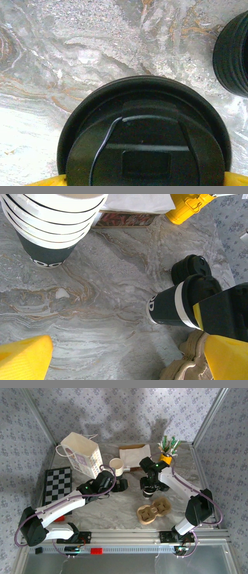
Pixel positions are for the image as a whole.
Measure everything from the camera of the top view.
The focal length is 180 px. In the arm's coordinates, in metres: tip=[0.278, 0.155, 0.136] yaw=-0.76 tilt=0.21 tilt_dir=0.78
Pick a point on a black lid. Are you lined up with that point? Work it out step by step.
Black lid: at (142, 155)
Where the gripper would land: (145, 182)
Gap right in the image: about -0.002 m
Gap up in the image: about 0.021 m
Image right, in the arm's axes = (cos(yaw), sin(yaw)) = (cos(-0.76), sin(-0.76)) = (0.725, -0.689)
Image up, in the arm's axes = (-sin(yaw), cos(yaw)) = (0.689, 0.725)
Move = gap right * image right + gap up * image up = -0.002 * (0.725, -0.689) + 0.021 * (0.689, 0.725) = (0.013, 0.017) m
Target = tip + move = (0.278, 0.155) + (0.013, 0.017) = (0.291, 0.172) m
Distance to move = sqrt(0.013^2 + 0.017^2) = 0.021 m
Lined up (within 0.02 m)? 0.021 >= 0.02, so no
